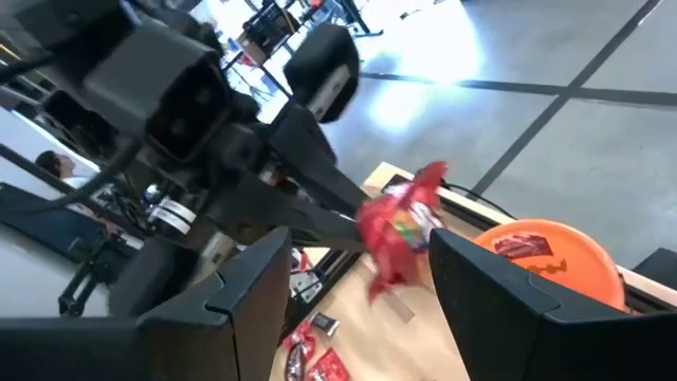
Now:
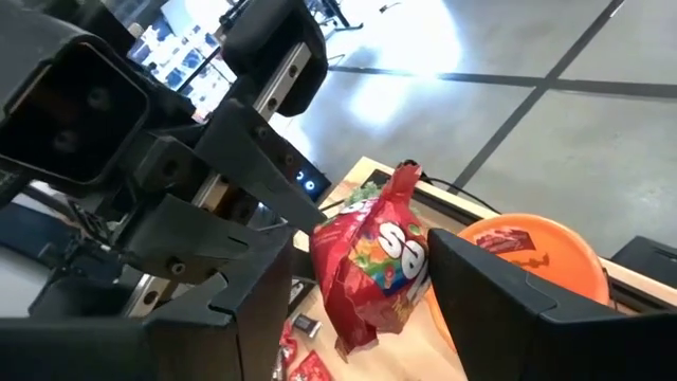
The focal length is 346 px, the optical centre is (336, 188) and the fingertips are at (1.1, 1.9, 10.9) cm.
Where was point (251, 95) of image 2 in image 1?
[303, 104]
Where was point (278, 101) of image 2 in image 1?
[323, 110]
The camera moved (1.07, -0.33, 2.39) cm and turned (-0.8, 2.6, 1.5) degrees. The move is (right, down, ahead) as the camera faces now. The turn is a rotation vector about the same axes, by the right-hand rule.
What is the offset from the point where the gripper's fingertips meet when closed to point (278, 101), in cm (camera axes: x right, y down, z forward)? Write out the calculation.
In image 1: (323, 110)
Lens distortion: small
Corrected for the turn = (323, 110) rotated by (0.8, -2.6, -1.5) degrees = (305, 105)
Parallax in x = 305 − 278 = 27 px
Pixels from centre = 305 − 336 = -31 px
Depth = (focal length × move right − pixels from centre × move ahead) / parallax = (346 × 1.07 − (-31) × 2.39) / 27 = (370.22 − (-74.09)) / 27 = 444.31 / 27 = 16.5 cm
Right of the camera = (x − centre x) × depth / focal length = (278 − 336) × 16.5 / 346 = -2.8 cm
Down from the camera = (y − centre y) × depth / focal length = (101 − 188) × 16.5 / 346 = -4.1 cm
Offset = (right, down, depth) − fingertips = (-2.8, -4.1, 16.5) − (1.1, 1.9, 10.9) = (-3.9, -6.0, 5.6) cm
Is that point where the fingertips would close? no
